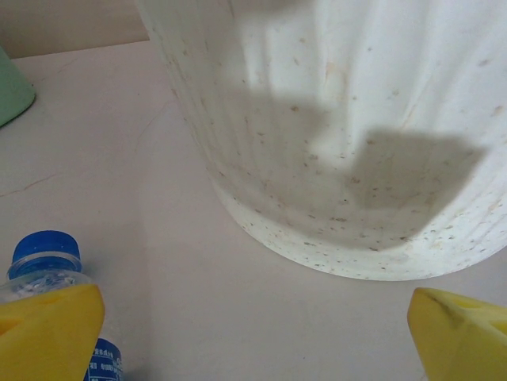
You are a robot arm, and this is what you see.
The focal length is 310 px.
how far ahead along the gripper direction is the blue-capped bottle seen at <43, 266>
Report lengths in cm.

4.9 cm or so.

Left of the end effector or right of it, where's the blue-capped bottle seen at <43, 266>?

For the blue-capped bottle seen at <43, 266>, it's left.

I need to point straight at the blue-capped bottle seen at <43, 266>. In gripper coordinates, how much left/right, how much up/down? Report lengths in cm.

You'd move 10.4 cm left and 2.9 cm down.

